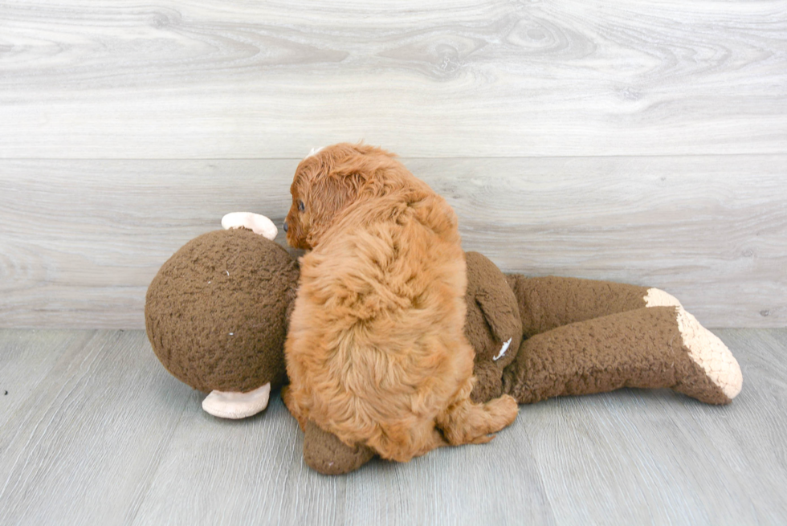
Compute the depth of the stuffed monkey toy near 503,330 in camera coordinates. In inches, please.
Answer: 20.0 inches.
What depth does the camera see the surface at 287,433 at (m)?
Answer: 0.513 metres.
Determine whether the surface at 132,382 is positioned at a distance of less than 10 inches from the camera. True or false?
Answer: False.
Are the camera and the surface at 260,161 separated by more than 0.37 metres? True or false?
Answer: True.
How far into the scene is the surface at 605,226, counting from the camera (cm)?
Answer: 61.6 centimetres.
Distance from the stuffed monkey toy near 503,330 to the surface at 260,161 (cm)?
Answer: 26.6 centimetres.
